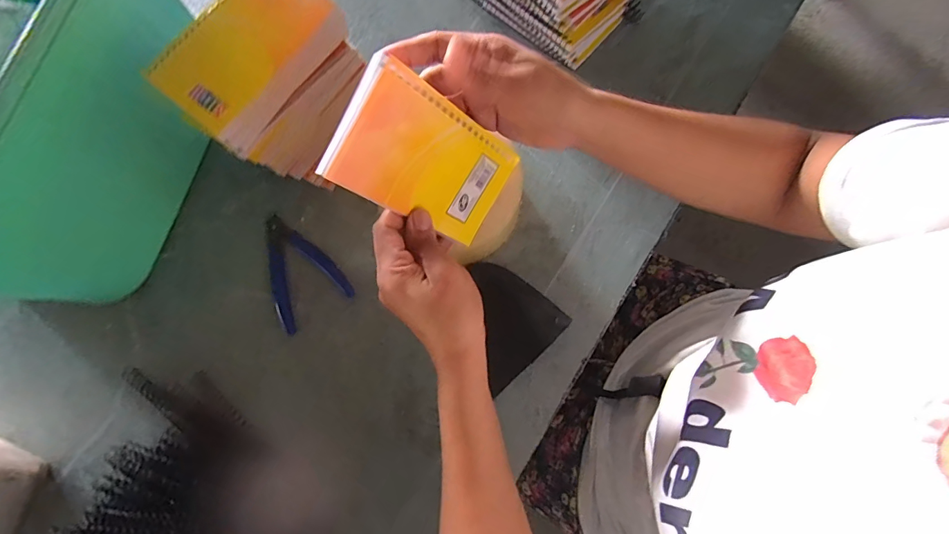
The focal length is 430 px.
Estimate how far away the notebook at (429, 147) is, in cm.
29.7
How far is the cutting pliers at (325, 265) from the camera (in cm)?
41.5
